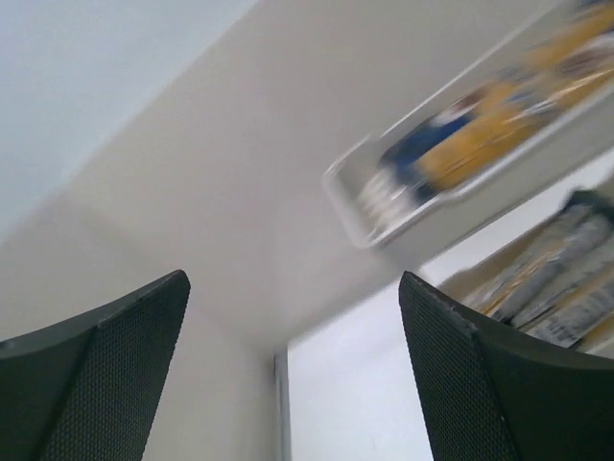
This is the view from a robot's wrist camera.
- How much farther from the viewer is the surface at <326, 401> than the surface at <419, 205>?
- Approx. 31.1 cm
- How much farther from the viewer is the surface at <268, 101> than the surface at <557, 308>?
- Approx. 12.7 cm
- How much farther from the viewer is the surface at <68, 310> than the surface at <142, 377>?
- Approx. 40.8 cm
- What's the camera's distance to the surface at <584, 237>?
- Approx. 49.2 cm
